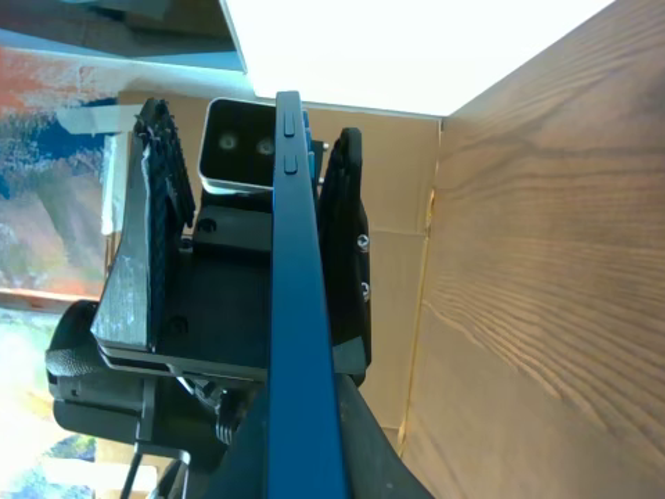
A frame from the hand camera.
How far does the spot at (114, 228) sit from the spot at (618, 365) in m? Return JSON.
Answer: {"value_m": 0.79}
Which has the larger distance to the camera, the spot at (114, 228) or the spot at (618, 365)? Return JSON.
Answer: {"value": "spot at (114, 228)"}
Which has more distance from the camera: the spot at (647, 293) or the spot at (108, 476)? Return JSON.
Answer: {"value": "spot at (108, 476)"}
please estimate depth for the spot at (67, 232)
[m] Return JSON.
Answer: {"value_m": 0.82}
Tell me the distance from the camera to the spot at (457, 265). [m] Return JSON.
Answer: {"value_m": 0.70}
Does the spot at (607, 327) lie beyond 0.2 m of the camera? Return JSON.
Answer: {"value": true}
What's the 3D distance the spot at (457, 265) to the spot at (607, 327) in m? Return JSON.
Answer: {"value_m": 0.33}
